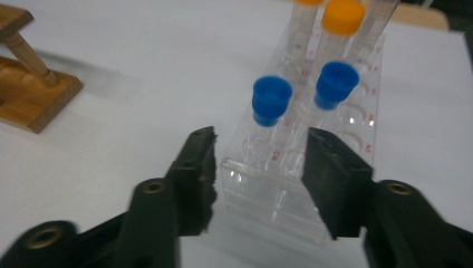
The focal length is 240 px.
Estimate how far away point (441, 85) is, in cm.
26.5
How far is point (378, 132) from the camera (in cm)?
23.1
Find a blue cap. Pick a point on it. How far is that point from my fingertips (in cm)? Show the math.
Where the fingertips would meet: at (255, 148), depth ≈ 11.2 cm
Blue cap: at (339, 79), depth ≈ 10.6 cm
Forward = object depth - fingertip depth = 10.6 - 11.2 = -0.6 cm
Right of the fingertips ≈ 3.6 cm
Down from the fingertips ≈ -3.0 cm
Total distance = sqrt(forward^2 + right^2 + down^2) = sqrt((-0.6)^2 + 3.6^2 + (-3.0)^2) = 4.7 cm
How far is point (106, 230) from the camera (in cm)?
6.4
